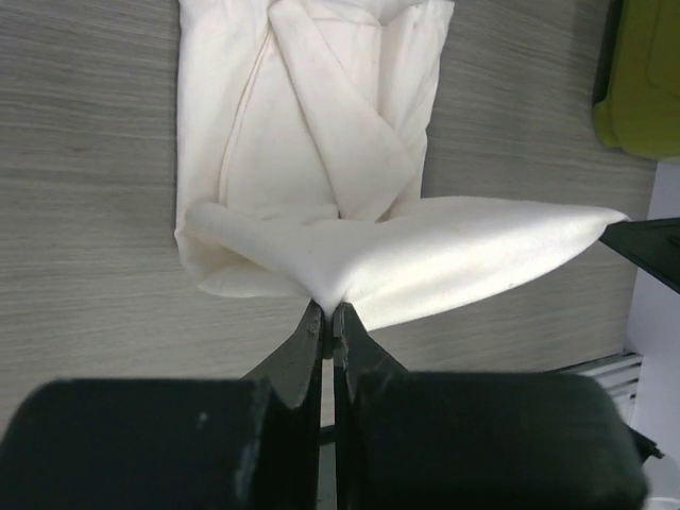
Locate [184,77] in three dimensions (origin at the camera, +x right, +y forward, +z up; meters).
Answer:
(-0.110, 0.291, 0.127)

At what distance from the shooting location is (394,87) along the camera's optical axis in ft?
1.19

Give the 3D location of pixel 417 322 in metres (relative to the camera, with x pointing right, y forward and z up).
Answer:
(0.081, 0.446, -0.070)

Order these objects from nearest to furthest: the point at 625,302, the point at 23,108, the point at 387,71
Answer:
the point at 23,108 < the point at 387,71 < the point at 625,302

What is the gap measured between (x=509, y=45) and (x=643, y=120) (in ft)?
0.63

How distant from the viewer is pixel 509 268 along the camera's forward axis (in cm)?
20.4

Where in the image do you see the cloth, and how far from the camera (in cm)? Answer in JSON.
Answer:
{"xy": [425, 255], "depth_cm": 17.2}

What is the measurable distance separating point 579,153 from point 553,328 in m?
0.24

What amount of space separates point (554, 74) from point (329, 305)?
487 mm

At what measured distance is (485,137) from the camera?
1.472ft

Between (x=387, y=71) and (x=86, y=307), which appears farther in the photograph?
(x=387, y=71)

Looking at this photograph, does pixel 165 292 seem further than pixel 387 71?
No

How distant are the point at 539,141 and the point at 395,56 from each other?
236 millimetres

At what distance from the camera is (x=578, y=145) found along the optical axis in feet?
1.74

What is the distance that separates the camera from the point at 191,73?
0.956ft

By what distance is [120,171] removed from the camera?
287 millimetres

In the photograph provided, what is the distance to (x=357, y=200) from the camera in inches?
15.01

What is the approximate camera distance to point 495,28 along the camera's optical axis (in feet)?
1.41
